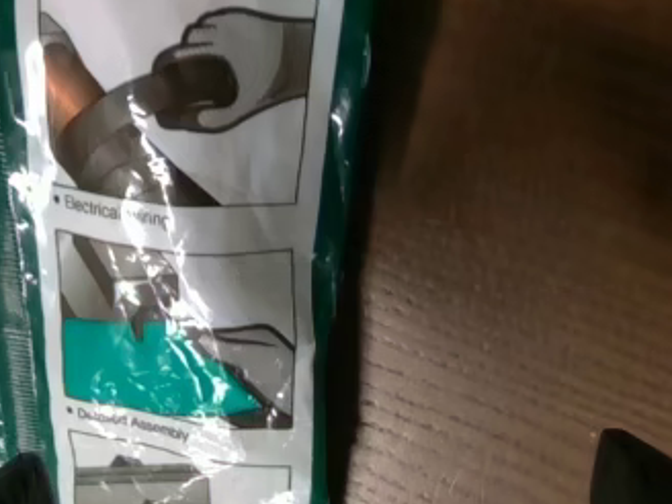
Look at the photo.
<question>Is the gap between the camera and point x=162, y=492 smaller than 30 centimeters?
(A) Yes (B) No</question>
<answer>A</answer>
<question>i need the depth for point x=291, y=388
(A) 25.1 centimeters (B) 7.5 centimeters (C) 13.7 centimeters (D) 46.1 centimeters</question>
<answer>C</answer>
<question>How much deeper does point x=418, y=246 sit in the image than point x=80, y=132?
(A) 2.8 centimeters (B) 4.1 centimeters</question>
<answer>A</answer>
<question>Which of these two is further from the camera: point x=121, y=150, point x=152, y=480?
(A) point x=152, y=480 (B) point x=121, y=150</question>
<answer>A</answer>
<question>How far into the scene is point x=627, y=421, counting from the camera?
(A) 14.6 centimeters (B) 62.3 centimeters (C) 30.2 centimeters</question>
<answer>A</answer>
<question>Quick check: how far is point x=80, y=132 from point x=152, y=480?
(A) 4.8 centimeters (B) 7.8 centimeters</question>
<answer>B</answer>
